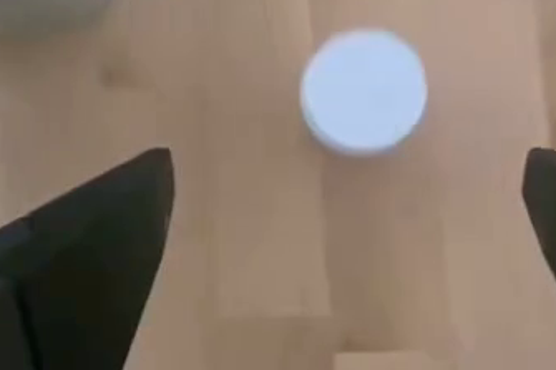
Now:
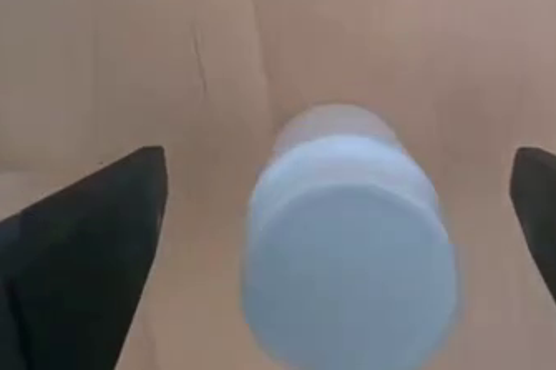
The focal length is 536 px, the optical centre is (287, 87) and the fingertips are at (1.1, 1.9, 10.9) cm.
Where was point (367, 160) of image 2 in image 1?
[386, 49]
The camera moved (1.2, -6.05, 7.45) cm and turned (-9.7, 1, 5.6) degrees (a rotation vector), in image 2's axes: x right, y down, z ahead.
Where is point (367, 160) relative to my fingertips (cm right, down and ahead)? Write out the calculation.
Same point in image 1: (386, 49)
Lens distortion: small
With the camera's turn undone = (386, 49) rotated by (9.7, -1, -5.6) degrees = (370, -53)
Disparity in y = -53 - 160 = -213 px
Pixels from centre = -53 - 87 = -140 px
Depth = (focal length * move down - pixels from centre * move ahead) / disparity = (536 * (-6.05) - (-140) * 7.45) / (-213) = (-3242.8 - (-1043)) / (-213) = -2199.8 / (-213) = 10.3 cm
Right of the camera = (x - centre x) * depth / focal length = (367 - 287) * 10.3 / 536 = 1.5 cm
Down from the camera = (y - centre y) * depth / focal length = (160 - 87) * 10.3 / 536 = 1.4 cm
Offset = (right, down, depth) - fingertips = (1.5, 1.4, 10.3) - (1.1, 1.9, 10.9) = (0.4, -0.5, -0.6) cm
Between the fingers? yes
